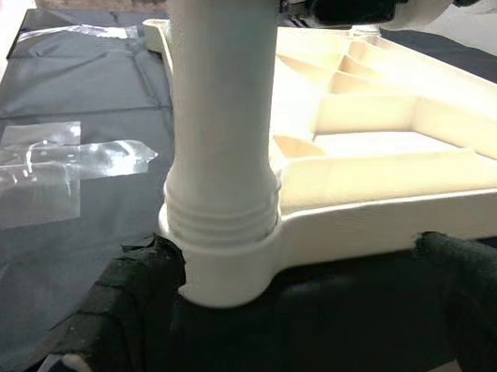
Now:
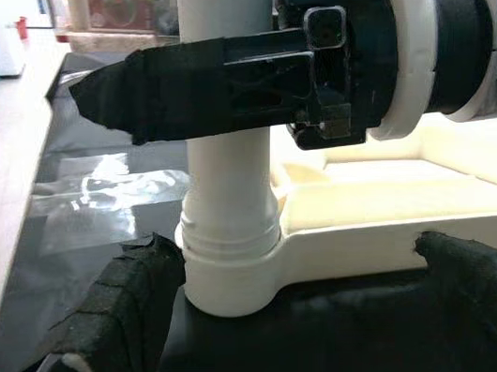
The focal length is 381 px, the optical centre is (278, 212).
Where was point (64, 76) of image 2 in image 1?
[22, 34]
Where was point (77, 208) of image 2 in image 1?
[17, 182]
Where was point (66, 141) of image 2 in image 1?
[14, 107]
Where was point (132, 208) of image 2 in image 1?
[82, 182]
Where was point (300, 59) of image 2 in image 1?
moved
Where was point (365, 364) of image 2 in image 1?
[324, 355]
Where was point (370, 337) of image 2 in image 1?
[330, 327]
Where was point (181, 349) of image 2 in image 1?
hidden
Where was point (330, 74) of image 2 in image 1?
moved
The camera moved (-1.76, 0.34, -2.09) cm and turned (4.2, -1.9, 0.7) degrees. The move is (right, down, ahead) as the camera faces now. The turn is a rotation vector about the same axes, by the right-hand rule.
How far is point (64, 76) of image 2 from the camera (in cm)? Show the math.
In image 1: (22, 34)
Lens distortion: small
With the camera's turn undone = (22, 34) rotated by (-4.2, 1.9, -0.7) degrees = (45, 73)
Shift in x = 45 - 64 = -19 px
Pixels from centre = 45 - 278 = -233 px
Depth = (focal length * move right - pixels from centre * move ahead) / shift = (381 * (-1.76) - (-233) * (-2.09)) / (-19) = (-670.56 - 486.97) / (-19) = -1157.53 / (-19) = 60.9 cm
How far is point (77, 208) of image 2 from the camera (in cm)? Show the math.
In image 1: (17, 182)
Lens distortion: small
With the camera's turn undone = (17, 182) rotated by (-4.2, 1.9, -0.7) degrees = (36, 213)
Shift in x = 36 - 77 = -41 px
Pixels from centre = 36 - 278 = -242 px
Depth = (focal length * move right - pixels from centre * move ahead) / shift = (381 * (-1.76) - (-242) * (-2.09)) / (-41) = (-670.56 - 505.78) / (-41) = -1176.34 / (-41) = 28.7 cm
